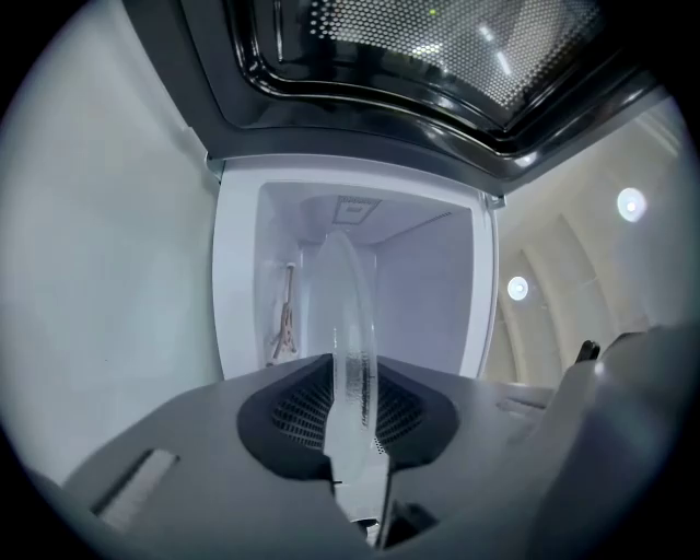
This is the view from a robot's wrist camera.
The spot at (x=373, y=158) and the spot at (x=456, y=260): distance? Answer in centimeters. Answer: ~11.9 cm
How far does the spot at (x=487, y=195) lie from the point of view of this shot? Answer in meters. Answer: ~0.118 m
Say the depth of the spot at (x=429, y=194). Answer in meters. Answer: ~0.113 m
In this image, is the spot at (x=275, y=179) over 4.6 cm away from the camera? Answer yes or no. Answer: yes
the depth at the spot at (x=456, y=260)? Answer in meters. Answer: ~0.143 m
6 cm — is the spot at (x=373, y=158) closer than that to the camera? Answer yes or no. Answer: no
